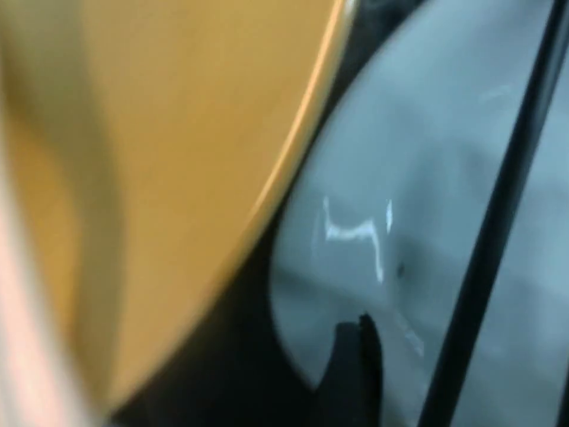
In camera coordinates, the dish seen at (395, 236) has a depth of 15 cm.
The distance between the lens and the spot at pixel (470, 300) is 15 cm.
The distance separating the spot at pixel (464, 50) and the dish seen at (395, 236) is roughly 5 cm.
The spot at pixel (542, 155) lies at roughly 14 cm from the camera.
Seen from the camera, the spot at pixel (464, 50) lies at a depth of 14 cm.
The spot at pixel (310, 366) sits 15 cm from the camera.
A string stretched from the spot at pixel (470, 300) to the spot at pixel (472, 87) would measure 6 cm.
